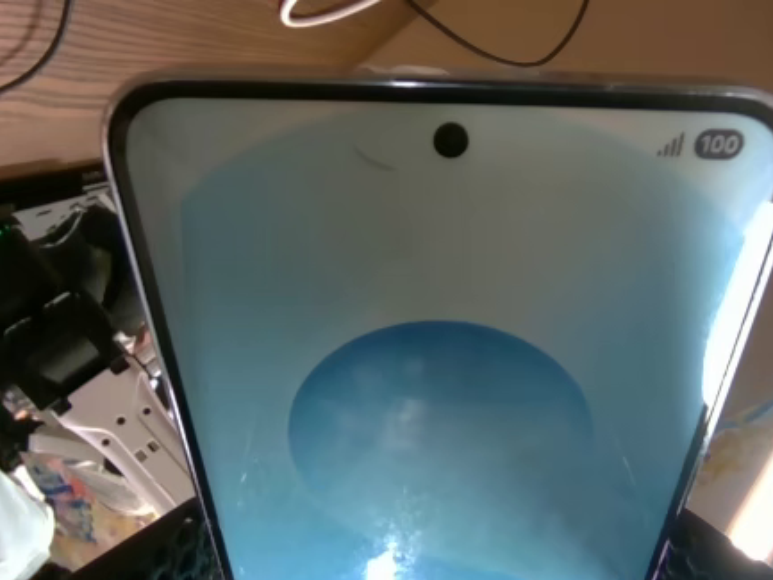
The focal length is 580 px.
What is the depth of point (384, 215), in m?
0.064
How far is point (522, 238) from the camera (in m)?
0.065
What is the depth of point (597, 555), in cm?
8.9
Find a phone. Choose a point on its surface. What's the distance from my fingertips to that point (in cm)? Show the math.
Where the fingertips would meet: at (434, 527), depth ≈ 9.5 cm
Phone: at (452, 259), depth ≈ 6.6 cm
Ahead = object depth - fingertip depth = 6.6 - 9.5 = -2.9 cm
Right of the fingertips ≈ 0.2 cm
Down from the fingertips ≈ -4.1 cm
Total distance = sqrt(ahead^2 + right^2 + down^2) = sqrt((-2.9)^2 + 0.2^2 + (-4.1)^2) = 5.0 cm
